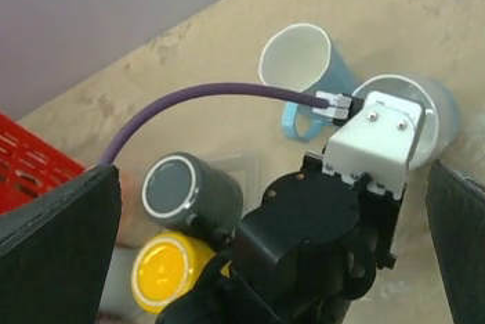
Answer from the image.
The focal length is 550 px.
(1) Turning the image 90 degrees clockwise, in which half would the yellow mug at [169, 266] land, bottom or top?
Solution: top
(2) If a spotlight sweeping sideways lit the yellow mug at [169, 266] first and then the blue-grey mug at [300, 61], which way was it moving, left or right?
Solution: right
(3) Reading the picture as a north-up map, is the yellow mug at [169, 266] further south than the blue-grey mug at [300, 61]?
Solution: yes
